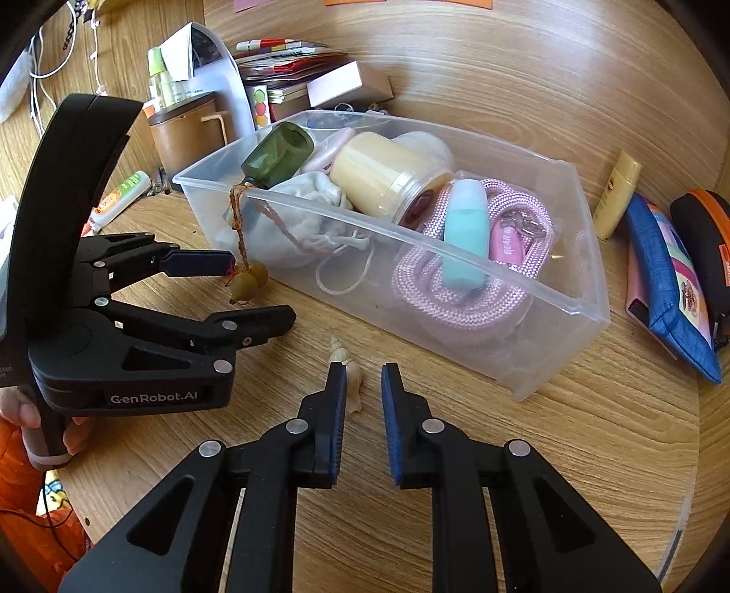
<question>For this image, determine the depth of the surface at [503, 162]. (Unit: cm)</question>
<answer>18.4 cm</answer>
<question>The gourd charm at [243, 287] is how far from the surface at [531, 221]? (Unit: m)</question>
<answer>0.181 m</answer>
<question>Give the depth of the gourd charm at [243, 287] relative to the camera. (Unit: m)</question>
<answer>0.159 m</answer>
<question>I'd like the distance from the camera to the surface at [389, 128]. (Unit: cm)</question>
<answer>21.3 cm</answer>
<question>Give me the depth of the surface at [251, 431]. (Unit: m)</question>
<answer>0.126 m</answer>
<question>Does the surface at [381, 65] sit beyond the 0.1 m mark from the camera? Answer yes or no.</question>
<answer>yes</answer>
